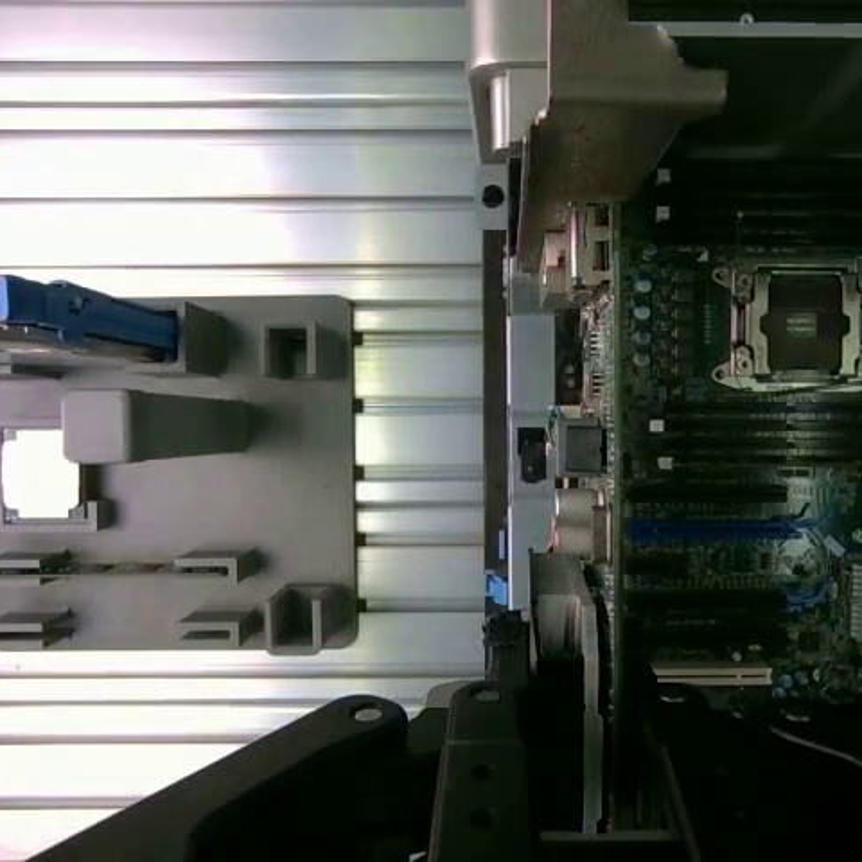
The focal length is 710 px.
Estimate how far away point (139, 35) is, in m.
0.41
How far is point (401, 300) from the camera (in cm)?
41.4
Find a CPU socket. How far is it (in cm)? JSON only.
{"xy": [805, 313], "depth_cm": 39.5}
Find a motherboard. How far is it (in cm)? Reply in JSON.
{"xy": [818, 381], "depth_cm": 39.7}
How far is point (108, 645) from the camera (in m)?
0.41
